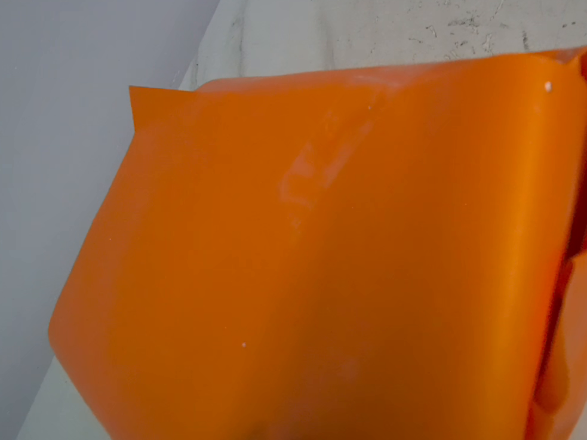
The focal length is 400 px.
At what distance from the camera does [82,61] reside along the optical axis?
0.404 metres

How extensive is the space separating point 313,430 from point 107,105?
39.0 centimetres

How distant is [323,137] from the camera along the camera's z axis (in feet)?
0.391

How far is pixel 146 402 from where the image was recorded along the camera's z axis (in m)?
0.142

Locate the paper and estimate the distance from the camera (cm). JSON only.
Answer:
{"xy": [357, 259], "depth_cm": 9.5}

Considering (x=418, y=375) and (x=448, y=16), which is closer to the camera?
(x=418, y=375)

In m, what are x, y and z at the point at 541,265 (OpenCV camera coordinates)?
(0.044, 0.007, 0.063)

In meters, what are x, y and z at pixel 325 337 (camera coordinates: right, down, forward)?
(0.008, 0.026, 0.097)

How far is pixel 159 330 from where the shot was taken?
0.149m

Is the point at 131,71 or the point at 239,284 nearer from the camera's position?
the point at 239,284

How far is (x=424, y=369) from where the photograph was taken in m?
0.073

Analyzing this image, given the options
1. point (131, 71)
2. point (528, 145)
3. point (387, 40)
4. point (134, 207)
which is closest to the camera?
point (528, 145)

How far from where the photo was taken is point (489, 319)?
65mm

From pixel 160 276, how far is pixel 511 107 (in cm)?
12.9

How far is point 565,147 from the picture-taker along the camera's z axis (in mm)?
67

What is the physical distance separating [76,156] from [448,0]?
1.091 feet

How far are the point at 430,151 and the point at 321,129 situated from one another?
0.138 ft

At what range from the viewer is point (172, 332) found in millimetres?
144
